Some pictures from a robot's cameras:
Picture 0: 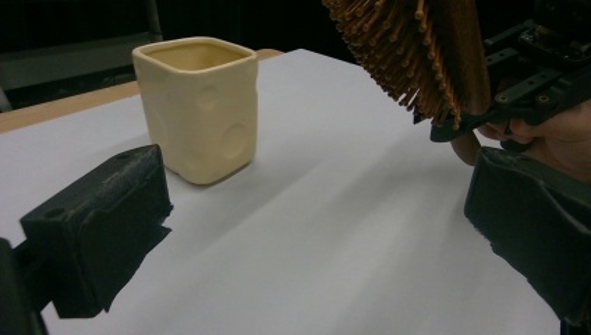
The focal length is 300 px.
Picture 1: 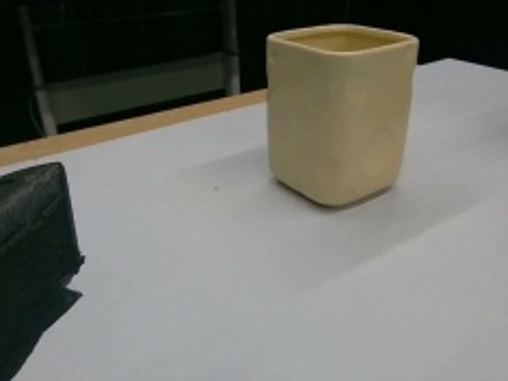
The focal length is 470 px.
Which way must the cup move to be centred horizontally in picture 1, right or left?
left
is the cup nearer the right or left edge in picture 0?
left
